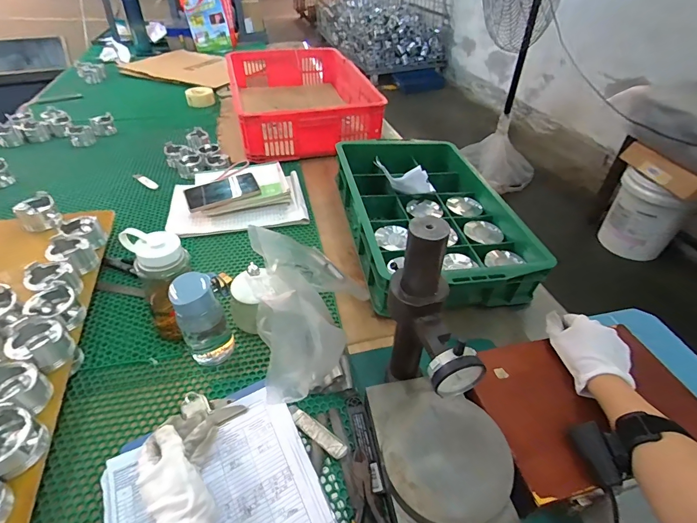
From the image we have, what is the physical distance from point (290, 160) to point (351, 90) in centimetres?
48.1

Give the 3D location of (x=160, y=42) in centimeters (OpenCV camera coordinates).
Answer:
(-104.7, -122.1, 206.9)

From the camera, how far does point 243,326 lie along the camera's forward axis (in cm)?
62.2

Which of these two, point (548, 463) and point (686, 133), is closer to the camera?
point (548, 463)

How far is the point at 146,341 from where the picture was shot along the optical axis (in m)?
0.620

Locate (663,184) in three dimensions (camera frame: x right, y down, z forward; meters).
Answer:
(1.783, -0.435, 2.102)

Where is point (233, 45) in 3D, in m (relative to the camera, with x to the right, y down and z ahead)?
(-0.645, -1.219, 2.087)

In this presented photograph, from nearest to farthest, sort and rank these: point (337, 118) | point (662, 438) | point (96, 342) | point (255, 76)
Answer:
point (662, 438), point (96, 342), point (337, 118), point (255, 76)

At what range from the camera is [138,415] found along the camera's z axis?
0.536 metres

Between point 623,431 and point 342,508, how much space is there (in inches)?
13.37

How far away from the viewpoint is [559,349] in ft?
1.830

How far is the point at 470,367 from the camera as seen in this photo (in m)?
0.370

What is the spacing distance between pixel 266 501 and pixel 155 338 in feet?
1.085

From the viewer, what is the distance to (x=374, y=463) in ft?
1.562

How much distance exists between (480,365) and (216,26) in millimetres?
2306

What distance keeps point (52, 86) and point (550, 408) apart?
6.565 feet

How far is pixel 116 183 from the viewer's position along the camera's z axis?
98.1 centimetres

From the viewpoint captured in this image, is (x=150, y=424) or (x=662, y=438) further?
(x=150, y=424)

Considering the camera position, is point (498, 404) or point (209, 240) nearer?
point (498, 404)

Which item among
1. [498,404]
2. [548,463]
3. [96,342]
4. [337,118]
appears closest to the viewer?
[548,463]

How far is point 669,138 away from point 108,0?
10.480 ft

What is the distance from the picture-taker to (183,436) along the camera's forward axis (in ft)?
1.540

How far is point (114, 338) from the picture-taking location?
621 mm
